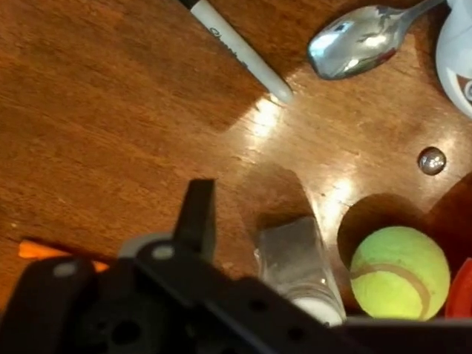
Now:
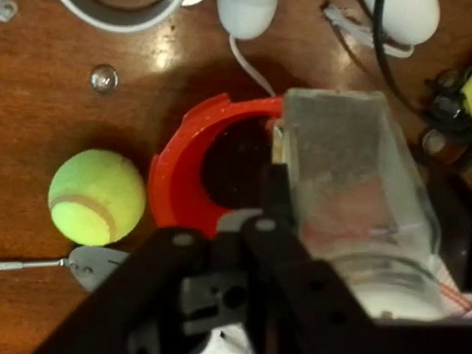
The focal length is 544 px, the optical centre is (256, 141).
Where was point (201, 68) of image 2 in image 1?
out of view
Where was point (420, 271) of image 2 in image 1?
out of view
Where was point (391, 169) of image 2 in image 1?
out of view
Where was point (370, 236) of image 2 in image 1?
out of view
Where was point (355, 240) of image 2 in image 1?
out of view
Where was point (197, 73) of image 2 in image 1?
out of view
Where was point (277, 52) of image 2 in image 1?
out of view
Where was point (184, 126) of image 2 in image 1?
out of view
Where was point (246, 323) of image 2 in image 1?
on the gripper
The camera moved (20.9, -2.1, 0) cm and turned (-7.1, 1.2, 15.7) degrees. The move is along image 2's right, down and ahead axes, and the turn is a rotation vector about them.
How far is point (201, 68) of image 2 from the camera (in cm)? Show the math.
In image 1: out of view, so can't triangulate
Estimated depth ≈ 37.8 cm
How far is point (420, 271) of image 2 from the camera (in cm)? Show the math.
In image 1: out of view, so can't triangulate
Estimated depth ≈ 14.0 cm
